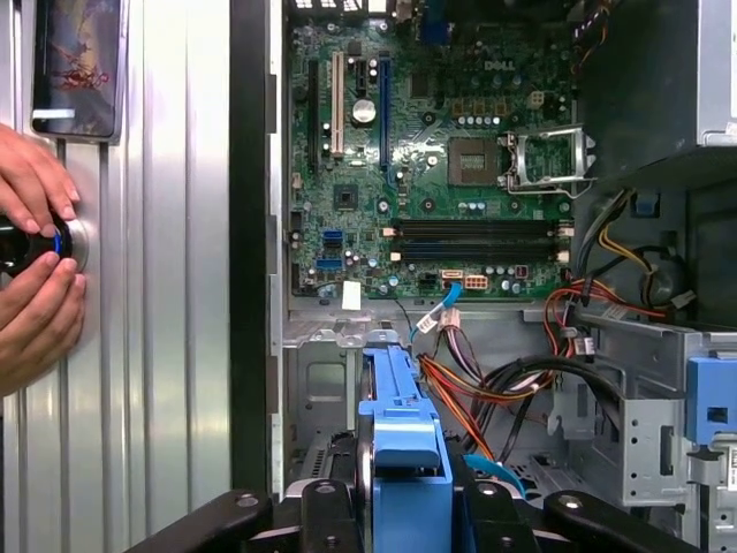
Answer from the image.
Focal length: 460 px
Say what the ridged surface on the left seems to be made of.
It seems to be made of bare, silvery metal.

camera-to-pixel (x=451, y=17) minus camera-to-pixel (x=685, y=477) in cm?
9.9

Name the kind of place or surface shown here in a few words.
A workbench with a ridged metal surface

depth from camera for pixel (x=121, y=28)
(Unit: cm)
40.3

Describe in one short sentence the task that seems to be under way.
A desktop computer seems to be getting assembled or taken apart with a robotic gripper.

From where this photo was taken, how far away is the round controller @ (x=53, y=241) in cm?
38.4

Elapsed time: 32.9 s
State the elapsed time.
32.9 s

